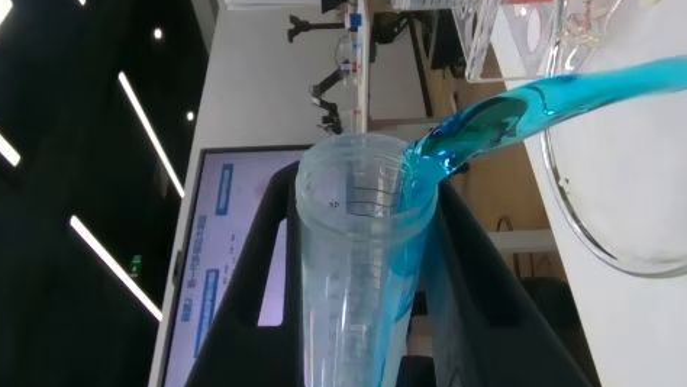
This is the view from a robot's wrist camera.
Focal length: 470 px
1. Given the spot at pixel x=431, y=48 and the spot at pixel x=25, y=329, return the one farther from the camera. Format: JSON
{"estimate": "spot at pixel x=25, y=329"}
2. What's nearer the camera in this picture, the spot at pixel x=660, y=286 or the spot at pixel x=287, y=80? Format: JSON
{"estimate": "spot at pixel x=660, y=286"}
3. Between the spot at pixel x=199, y=344 and the spot at pixel x=660, y=286, how far is it in feet? Format: JSON
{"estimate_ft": 9.1}
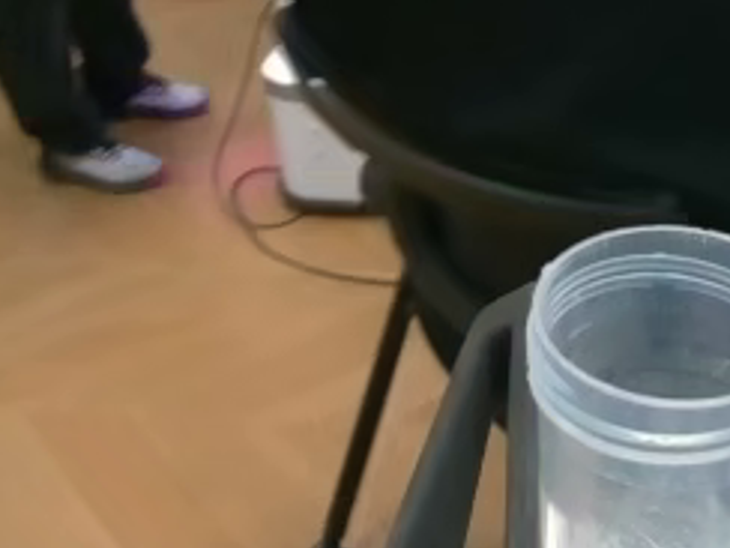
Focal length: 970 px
4. Given the spot at pixel x=393, y=345 and the spot at pixel x=163, y=172, return the one farther from the camera. Format: JSON
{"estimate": "spot at pixel x=163, y=172"}
5. What's nearer the camera in this picture, the spot at pixel x=127, y=118 or the spot at pixel x=52, y=489? Format: JSON
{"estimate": "spot at pixel x=52, y=489"}
6. Between the spot at pixel x=127, y=118 and the spot at pixel x=408, y=241, how far is it in feet? Format: JSON
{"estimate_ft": 5.3}
